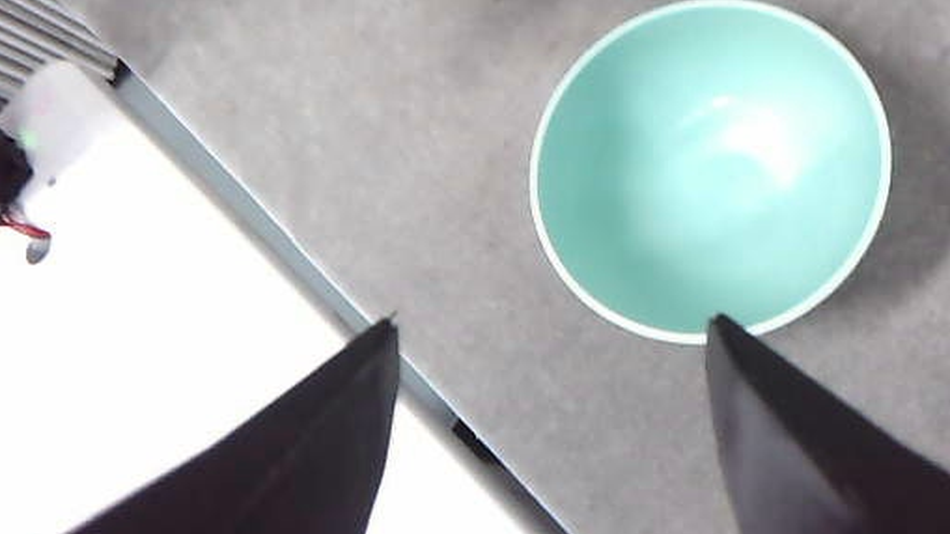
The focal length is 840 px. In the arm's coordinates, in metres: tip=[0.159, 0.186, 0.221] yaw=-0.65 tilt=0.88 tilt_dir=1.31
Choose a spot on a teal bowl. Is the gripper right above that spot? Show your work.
Teal bowl: at (710, 163)
Going straight down, the gripper lands at: (790, 449)
Offset right in the image ≈ -0.018 m
Offset up in the image ≈ 0.107 m
Image right, in the arm's axes = (cos(yaw), sin(yaw)) = (cos(-0.65), sin(-0.65)) = (0.796, -0.605)
Image up, in the arm's axes = (-sin(yaw), cos(yaw)) = (0.605, 0.796)
Move = offset right × image right + offset up × image up = -0.018 × (0.796, -0.605) + 0.107 × (0.605, 0.796) = (0.050, 0.096) m
Target = tip + move = (0.159, 0.186) + (0.050, 0.096) = (0.209, 0.282) m
Length of the move = √(0.050² + 0.096²) = 0.108 m
Lined up (within 0.02 m)? 0.108 ≥ 0.02, so no
